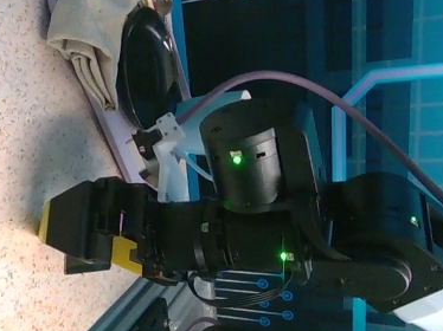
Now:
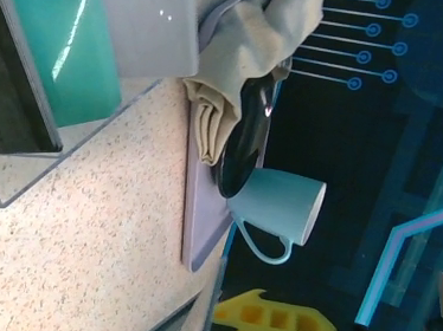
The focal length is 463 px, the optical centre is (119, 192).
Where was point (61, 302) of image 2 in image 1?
[9, 277]
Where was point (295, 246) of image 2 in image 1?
hidden
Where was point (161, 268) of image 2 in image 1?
hidden
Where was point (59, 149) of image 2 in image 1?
out of view
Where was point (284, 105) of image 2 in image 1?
[193, 34]
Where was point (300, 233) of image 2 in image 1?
hidden
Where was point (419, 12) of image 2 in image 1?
out of view
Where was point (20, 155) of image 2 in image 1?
out of view
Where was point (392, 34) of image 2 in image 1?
out of view
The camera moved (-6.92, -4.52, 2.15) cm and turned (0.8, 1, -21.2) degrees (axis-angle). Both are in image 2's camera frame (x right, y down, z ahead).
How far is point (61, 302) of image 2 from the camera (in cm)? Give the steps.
In image 1: (9, 277)
Lens distortion: small
Corrected for the turn = (9, 277) rotated by (-0.8, -1, 21.2) degrees = (-24, 237)
Disparity in x = -24 - 61 = -85 px
Pixels from centre = -24 - 119 = -143 px
Depth = (focal length * move right - pixels from centre * move ahead) / disparity = (463 * (-6.92) - (-143) * 2.15) / (-85) = (-3203.96 - (-307.45)) / (-85) = -2896.51 / (-85) = 34.1 cm
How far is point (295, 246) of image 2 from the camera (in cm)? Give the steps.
In image 1: hidden, so can't triangulate
Depth by eye ~ 70.5 cm
